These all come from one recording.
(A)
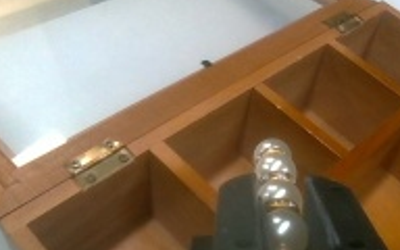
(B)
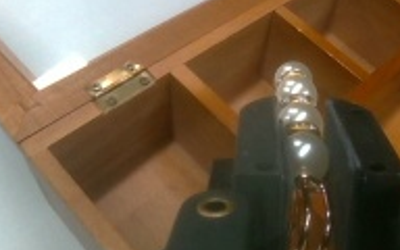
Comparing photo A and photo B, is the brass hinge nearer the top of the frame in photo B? Yes
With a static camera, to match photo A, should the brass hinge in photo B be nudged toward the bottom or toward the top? Toward the bottom
